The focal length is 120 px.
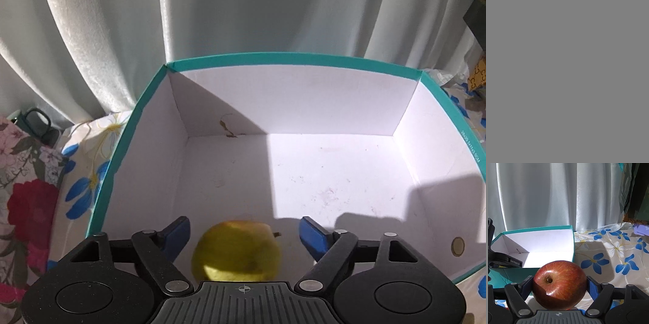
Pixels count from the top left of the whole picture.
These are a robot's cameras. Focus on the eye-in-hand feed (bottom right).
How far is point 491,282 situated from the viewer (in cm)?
27.0

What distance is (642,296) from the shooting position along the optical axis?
67 millimetres

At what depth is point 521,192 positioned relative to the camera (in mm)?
434

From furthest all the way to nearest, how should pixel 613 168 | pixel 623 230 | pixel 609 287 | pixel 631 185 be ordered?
pixel 623 230
pixel 613 168
pixel 631 185
pixel 609 287

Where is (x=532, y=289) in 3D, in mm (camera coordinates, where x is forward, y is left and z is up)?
(118, 39, -50)

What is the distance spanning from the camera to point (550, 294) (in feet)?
0.341

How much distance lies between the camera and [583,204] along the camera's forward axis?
20.55 inches

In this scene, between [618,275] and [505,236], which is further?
[505,236]

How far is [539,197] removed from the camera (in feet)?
1.569

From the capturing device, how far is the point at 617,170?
1.420ft

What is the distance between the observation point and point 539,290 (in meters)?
0.111

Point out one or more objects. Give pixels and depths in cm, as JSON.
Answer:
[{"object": "red apple", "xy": [560, 284], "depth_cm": 10.7}]

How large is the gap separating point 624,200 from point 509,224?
48.1 centimetres

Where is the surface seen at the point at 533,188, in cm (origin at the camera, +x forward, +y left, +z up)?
(44.5, 14.5, 23.8)

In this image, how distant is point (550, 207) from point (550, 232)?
0.540 feet

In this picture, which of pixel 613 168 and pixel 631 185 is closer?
pixel 631 185

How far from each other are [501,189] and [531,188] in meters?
0.128

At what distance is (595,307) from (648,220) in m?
0.380
